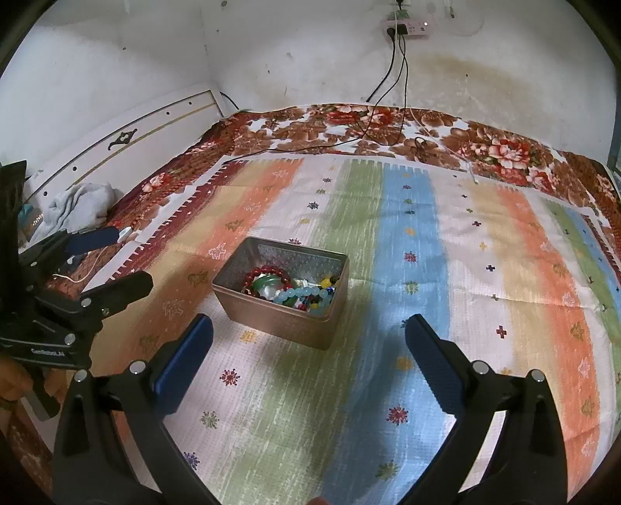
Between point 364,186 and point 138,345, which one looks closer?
point 138,345

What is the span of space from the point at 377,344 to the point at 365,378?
0.04 metres

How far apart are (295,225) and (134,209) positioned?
1.704 ft

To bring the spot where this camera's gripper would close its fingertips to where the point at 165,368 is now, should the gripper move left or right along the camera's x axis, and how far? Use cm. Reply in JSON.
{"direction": "left", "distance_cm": 5.2}

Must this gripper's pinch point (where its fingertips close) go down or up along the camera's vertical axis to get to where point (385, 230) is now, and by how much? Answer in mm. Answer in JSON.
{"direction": "up", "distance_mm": 73}

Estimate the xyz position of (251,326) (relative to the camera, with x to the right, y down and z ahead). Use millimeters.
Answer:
(-74, 95, 283)

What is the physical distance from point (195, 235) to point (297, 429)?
0.40m

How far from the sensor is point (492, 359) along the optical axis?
20.5 cm

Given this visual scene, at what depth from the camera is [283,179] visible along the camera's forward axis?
0.57m

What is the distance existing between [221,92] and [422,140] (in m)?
1.04

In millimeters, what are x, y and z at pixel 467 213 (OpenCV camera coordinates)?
(322, -78, 411)

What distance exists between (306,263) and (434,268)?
0.622 ft

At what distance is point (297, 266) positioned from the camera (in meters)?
0.32

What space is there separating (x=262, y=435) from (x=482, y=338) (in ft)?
0.92

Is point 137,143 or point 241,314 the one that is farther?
point 137,143

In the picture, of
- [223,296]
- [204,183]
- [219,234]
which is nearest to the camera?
[223,296]

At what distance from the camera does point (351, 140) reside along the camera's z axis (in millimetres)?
715

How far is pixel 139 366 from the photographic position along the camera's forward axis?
61mm

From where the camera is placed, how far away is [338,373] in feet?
0.77

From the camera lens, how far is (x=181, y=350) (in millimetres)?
76

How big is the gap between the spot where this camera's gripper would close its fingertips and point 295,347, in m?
0.16

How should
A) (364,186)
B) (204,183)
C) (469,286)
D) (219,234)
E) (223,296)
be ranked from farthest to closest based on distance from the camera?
(204,183) > (364,186) > (219,234) > (469,286) > (223,296)

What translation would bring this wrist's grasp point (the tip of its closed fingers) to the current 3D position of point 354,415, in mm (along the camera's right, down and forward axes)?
(42, 127, 64)

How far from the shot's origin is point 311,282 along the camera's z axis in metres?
0.33

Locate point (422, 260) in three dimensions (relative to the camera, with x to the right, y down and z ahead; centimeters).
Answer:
(17.1, 1.4, 33.5)

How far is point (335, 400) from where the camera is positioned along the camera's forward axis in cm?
21.1
